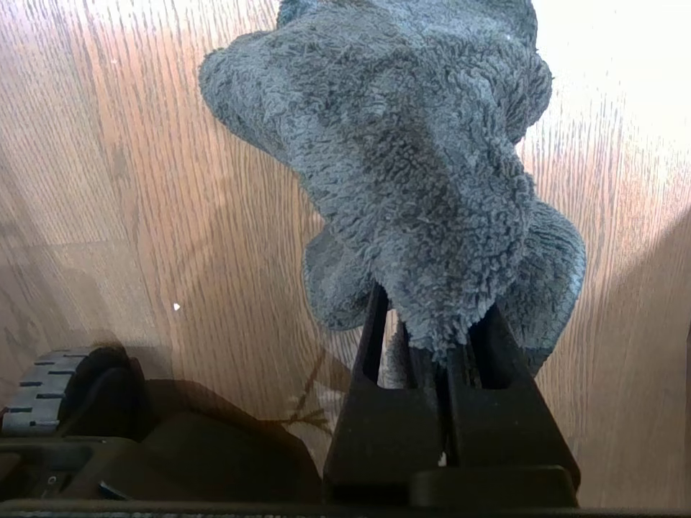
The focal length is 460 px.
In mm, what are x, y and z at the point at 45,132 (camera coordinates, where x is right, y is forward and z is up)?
(-283, 461, 120)

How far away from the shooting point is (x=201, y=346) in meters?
0.536

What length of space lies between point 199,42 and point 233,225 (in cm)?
16.9

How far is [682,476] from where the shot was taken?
52.3 cm

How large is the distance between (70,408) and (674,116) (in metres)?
0.609

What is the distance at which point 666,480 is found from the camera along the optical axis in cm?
52.8

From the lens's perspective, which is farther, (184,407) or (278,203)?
(184,407)

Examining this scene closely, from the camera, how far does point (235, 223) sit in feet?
1.560

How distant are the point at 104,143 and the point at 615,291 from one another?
52.5cm

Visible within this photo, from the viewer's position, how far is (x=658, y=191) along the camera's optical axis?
404mm

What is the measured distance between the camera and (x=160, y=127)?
1.467 feet

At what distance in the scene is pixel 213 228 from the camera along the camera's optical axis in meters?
0.481

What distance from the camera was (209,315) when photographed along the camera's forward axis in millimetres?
519

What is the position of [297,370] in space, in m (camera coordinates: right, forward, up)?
(-0.054, 0.533, -0.128)

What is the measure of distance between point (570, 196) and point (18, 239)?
22.11 inches

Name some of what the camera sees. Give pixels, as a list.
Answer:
- cloth (415, 166)

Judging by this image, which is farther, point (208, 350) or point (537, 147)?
point (208, 350)
